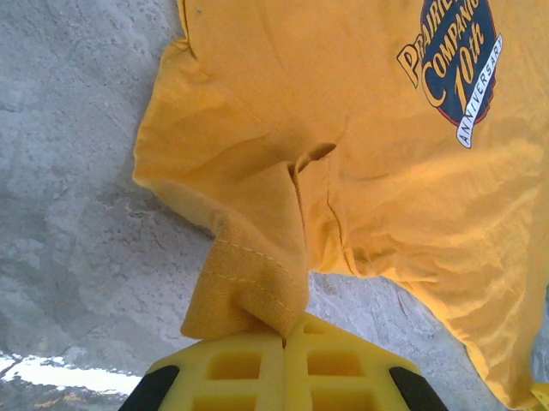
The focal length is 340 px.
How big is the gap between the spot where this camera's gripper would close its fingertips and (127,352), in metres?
0.098

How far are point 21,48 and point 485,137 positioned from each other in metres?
0.390

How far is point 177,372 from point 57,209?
10.6 cm

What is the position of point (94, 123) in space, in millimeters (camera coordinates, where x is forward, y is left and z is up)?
(141, 78, 35)

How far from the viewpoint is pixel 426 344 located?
305mm

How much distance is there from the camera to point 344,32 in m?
0.223

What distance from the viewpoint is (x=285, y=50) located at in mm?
197

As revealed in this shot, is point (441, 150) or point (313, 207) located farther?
point (441, 150)

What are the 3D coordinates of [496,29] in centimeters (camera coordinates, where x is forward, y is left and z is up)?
(36.0, -23.5, 19.1)

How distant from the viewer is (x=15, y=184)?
0.126 meters

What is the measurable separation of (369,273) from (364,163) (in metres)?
0.080

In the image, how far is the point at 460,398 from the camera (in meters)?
0.348

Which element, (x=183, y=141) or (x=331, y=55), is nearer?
(x=183, y=141)

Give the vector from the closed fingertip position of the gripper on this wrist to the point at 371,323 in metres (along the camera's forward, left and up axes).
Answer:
(0.163, -0.069, -0.055)

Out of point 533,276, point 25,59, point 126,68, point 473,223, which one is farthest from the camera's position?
point 533,276

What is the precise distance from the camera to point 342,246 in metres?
0.225

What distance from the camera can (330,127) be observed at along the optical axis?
221 millimetres

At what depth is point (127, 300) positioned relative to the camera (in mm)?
152

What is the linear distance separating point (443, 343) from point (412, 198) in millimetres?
154

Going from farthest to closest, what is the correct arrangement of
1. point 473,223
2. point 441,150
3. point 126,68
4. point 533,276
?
point 533,276 → point 473,223 → point 441,150 → point 126,68

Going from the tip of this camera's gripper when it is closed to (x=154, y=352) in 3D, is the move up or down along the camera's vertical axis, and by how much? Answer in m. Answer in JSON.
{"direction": "down", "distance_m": 0.035}

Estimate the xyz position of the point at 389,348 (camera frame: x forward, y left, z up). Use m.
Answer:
(0.271, -0.089, -0.115)

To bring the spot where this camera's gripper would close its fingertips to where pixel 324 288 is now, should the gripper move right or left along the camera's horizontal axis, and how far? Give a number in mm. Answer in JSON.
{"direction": "right", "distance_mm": 29}

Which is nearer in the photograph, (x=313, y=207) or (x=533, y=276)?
(x=313, y=207)

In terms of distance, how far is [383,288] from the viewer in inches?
10.33

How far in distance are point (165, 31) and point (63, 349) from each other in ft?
0.484
